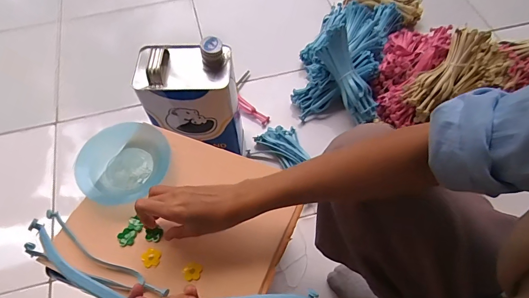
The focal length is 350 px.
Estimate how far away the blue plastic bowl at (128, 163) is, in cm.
49.2
